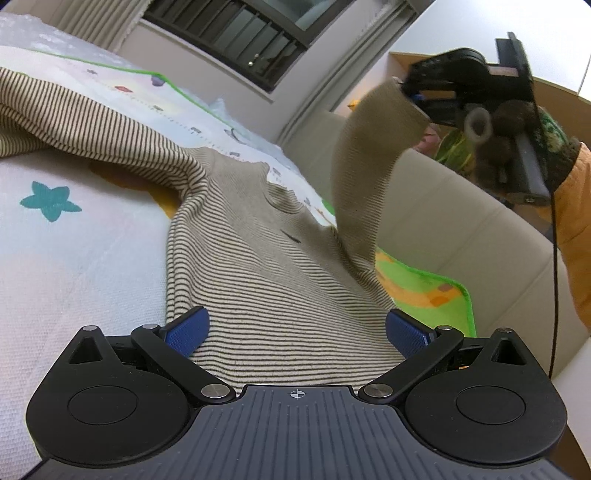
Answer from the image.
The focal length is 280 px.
### At which pixel can you see the printed play mat, and how far away, in inches?
(66, 229), 4.5 inches

### distance point (162, 239) and point (369, 56)
[inches]
89.5 inches

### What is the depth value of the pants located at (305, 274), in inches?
no pants visible

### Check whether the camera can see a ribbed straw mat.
no

